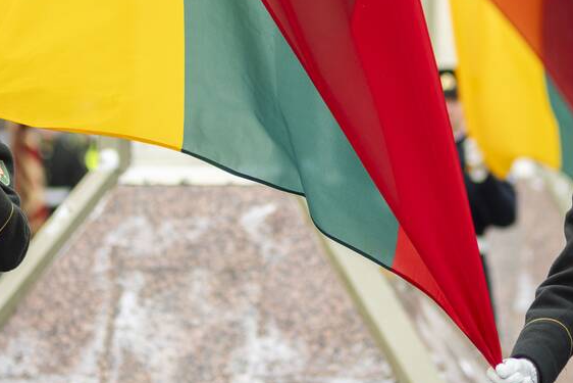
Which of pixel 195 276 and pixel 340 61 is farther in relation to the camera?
pixel 195 276

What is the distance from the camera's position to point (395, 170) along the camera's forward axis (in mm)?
7930

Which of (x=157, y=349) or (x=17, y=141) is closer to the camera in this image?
(x=157, y=349)

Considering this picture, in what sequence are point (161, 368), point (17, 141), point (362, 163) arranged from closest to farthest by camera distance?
1. point (362, 163)
2. point (161, 368)
3. point (17, 141)

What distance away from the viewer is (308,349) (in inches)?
450

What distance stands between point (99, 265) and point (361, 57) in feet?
13.9

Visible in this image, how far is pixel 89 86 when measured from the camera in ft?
26.1

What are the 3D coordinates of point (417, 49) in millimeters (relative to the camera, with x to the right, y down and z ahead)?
(316, -342, 7979)

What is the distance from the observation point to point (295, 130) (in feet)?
26.3

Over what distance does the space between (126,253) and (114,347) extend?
824 mm

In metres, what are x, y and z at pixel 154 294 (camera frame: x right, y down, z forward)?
(-0.47, 0.37, 11.83)

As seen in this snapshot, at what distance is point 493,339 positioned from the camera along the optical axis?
790cm

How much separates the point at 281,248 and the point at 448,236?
4290mm

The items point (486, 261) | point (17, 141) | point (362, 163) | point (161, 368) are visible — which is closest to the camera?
point (362, 163)

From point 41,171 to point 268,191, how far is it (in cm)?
1129

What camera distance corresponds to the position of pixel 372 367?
11242 mm

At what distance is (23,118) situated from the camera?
7.72m

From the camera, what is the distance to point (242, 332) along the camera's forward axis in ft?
38.0

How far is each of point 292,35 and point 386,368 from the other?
134 inches

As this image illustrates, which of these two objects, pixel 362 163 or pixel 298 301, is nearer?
pixel 362 163

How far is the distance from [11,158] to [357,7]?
1.02 m

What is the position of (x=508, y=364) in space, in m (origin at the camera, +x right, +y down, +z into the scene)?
(0.48, 0.37, 7.19)

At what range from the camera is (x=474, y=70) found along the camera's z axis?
13.5m
